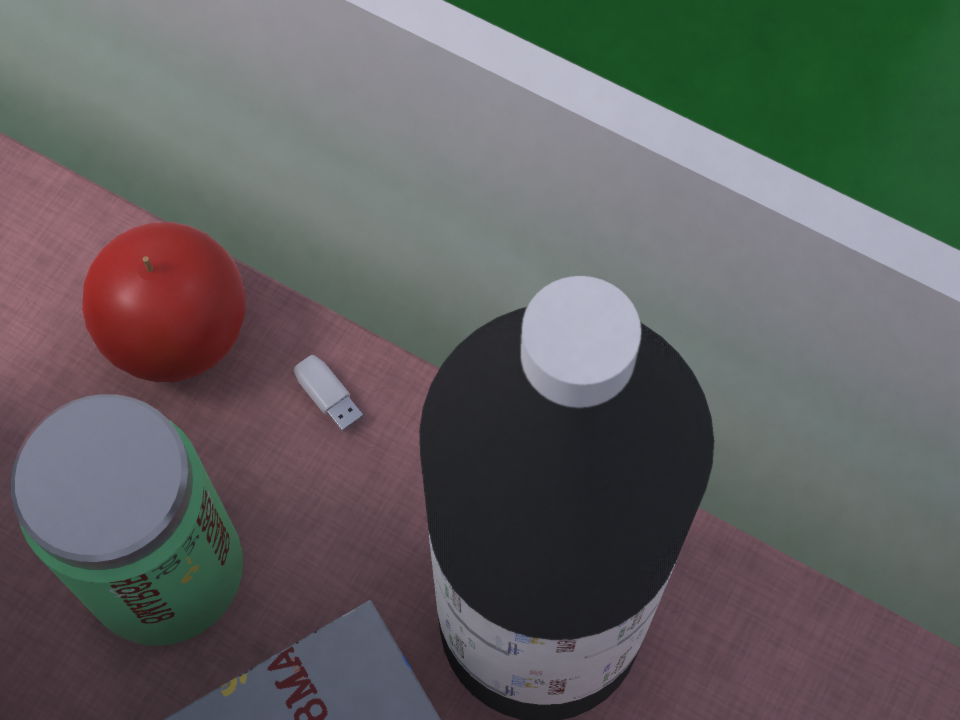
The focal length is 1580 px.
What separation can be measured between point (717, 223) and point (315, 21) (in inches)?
7.64

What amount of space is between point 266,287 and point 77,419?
181 millimetres

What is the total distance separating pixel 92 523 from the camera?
566 millimetres

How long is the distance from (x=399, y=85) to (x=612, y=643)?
0.271m

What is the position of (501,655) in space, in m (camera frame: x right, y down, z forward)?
(0.008, 0.106, 0.566)

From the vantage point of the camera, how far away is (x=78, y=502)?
56.9cm

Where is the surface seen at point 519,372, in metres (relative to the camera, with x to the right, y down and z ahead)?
(0.010, 0.003, 0.417)

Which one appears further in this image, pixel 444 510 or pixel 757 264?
pixel 757 264

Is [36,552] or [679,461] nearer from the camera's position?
[679,461]

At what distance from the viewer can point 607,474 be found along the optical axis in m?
0.429

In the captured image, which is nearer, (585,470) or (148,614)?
(585,470)

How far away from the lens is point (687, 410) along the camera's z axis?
45.4 cm

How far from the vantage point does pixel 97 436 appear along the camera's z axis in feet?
1.899

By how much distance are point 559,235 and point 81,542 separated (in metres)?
0.274

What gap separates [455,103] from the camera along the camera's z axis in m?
0.676

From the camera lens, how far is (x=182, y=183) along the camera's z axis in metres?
0.938

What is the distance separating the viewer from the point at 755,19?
5.804ft
